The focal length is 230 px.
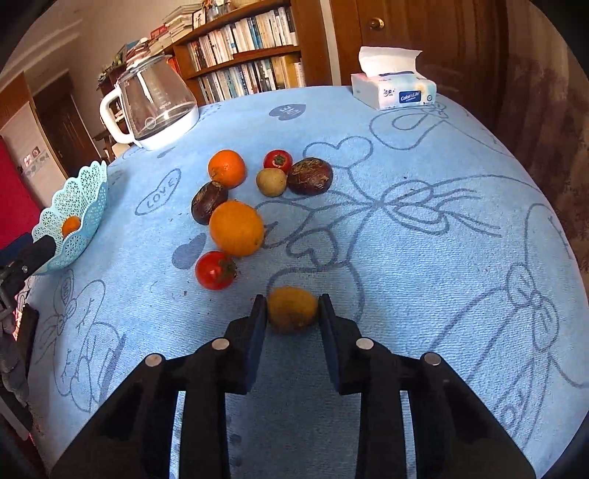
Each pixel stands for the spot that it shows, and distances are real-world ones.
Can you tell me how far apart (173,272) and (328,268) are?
123 millimetres

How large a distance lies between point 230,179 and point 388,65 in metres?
0.325

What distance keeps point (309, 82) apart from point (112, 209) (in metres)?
0.944

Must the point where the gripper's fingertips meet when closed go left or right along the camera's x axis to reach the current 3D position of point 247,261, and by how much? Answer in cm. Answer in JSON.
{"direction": "left", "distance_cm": 3.4}

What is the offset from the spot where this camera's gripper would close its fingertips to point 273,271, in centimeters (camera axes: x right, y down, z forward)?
(-1.4, -1.7, 2.3)

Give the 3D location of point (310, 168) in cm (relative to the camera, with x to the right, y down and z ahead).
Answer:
(1.4, -6.2, 18.2)

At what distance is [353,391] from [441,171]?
21.6cm

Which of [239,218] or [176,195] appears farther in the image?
[176,195]

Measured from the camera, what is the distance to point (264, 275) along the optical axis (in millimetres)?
152

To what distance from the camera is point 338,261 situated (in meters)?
0.148

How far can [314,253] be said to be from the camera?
155 millimetres

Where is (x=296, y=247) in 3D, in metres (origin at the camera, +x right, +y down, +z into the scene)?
(0.002, 0.003, 0.161)

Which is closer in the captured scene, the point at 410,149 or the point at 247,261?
the point at 247,261

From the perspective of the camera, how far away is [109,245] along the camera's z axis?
0.207m

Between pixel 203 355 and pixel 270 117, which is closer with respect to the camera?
pixel 203 355

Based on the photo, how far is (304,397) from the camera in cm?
9.9

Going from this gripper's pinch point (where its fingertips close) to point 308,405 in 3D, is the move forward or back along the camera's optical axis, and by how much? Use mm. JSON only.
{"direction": "back", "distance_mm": 33}

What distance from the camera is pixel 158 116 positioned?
31.8 cm

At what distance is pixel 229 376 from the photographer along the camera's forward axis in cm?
6.2

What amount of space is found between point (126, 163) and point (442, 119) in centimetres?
57.6

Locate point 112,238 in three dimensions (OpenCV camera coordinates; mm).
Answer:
(-222, -5, 213)

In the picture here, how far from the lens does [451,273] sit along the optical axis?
0.410 ft

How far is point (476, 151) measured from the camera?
0.197m

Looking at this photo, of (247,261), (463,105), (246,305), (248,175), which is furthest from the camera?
(463,105)

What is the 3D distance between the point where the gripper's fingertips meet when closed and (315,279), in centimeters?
2.3

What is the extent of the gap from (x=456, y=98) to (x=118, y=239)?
1231 millimetres

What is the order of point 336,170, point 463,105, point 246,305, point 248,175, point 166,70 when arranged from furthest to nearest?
point 463,105 → point 166,70 → point 248,175 → point 336,170 → point 246,305
